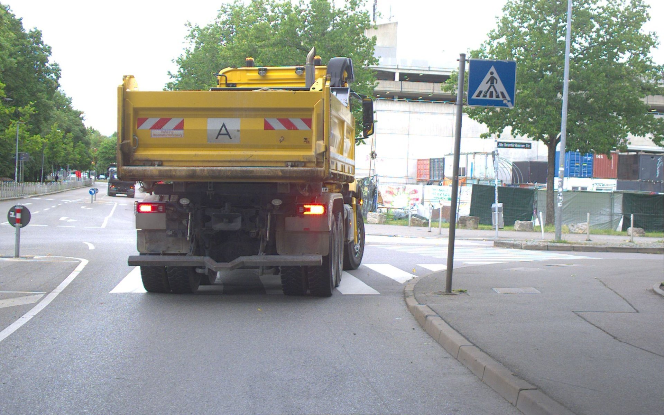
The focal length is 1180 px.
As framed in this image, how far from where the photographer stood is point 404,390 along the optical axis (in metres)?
8.47

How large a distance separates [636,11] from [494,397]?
41.7 m

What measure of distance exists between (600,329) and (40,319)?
575 cm

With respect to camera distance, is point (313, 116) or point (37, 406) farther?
point (313, 116)

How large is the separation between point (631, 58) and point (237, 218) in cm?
3720

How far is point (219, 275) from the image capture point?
16.4 m

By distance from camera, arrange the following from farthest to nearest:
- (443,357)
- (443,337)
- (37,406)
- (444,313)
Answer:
(444,313) → (443,337) → (443,357) → (37,406)

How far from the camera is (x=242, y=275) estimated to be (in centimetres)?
1848

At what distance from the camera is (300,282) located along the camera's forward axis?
48.4 ft

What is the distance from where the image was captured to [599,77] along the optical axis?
1762 inches

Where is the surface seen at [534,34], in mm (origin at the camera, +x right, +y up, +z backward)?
(8453, 6937, -48874)

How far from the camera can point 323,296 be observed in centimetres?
1497

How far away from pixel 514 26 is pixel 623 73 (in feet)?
16.1

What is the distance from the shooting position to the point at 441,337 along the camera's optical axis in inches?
438

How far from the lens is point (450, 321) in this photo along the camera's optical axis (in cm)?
1154

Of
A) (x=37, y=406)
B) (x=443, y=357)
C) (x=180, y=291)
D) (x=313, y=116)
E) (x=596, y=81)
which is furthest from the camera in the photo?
(x=596, y=81)

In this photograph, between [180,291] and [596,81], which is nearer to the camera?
[180,291]

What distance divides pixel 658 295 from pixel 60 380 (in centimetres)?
881

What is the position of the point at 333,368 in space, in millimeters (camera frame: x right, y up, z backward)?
(32, -1298, -9393)

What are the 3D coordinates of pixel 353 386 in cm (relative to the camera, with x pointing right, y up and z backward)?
(17, -132, -861)

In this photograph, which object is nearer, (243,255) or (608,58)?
(243,255)

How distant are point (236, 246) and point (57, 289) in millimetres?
2530

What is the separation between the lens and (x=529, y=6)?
4643cm
